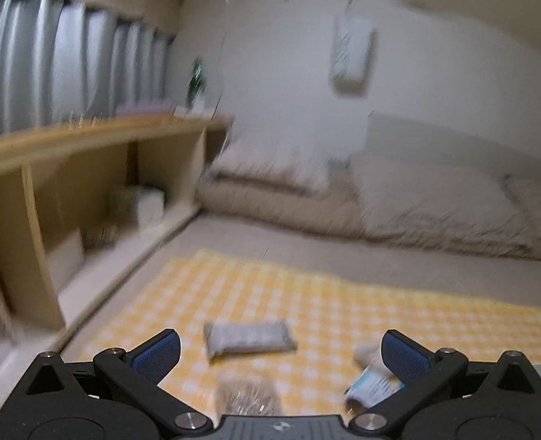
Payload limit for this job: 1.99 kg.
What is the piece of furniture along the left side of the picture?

A wooden shelf unit.

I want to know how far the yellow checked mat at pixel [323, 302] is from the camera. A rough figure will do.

around 588 mm

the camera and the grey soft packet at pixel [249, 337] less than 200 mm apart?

no

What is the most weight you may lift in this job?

1.99 kg.

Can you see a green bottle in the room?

Yes, a green bottle is in view.

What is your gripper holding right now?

My gripper isn't holding anything; its jaws are open and empty.

